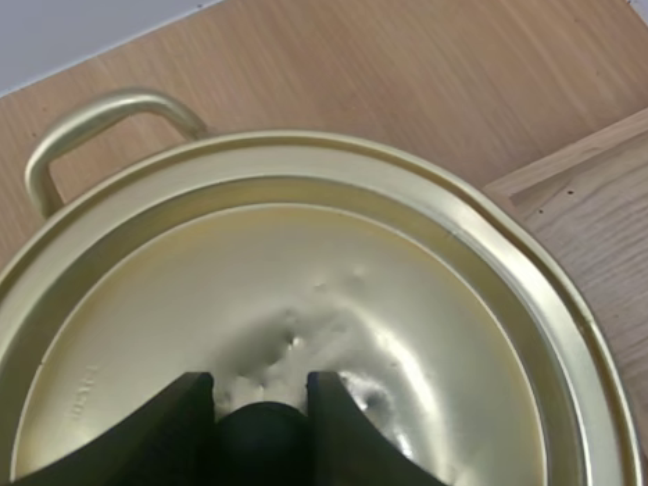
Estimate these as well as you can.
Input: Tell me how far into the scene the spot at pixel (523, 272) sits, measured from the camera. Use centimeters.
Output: I'd estimate 14.0 centimeters.
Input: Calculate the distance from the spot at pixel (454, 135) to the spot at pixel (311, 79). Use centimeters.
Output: Estimated: 7.0 centimeters.
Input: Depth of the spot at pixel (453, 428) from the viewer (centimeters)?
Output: About 13.3 centimeters from the camera.
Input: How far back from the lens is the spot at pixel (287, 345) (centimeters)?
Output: About 13.9 centimeters.
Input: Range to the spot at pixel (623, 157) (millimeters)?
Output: The spot at pixel (623, 157) sits about 224 millimeters away.
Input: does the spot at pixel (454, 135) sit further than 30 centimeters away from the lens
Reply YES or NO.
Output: NO
